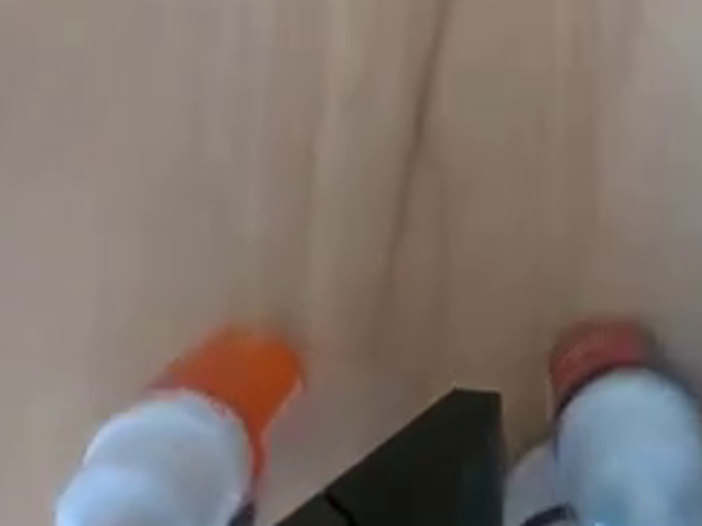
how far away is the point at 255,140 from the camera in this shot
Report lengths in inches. That's 5.2 in.
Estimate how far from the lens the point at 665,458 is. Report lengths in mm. 102 mm from the camera.
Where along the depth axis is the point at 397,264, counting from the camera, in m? Around 0.133 m.
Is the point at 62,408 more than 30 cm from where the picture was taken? no
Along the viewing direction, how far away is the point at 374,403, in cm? I'd say 13.9 cm.
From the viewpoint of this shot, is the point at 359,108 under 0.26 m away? yes
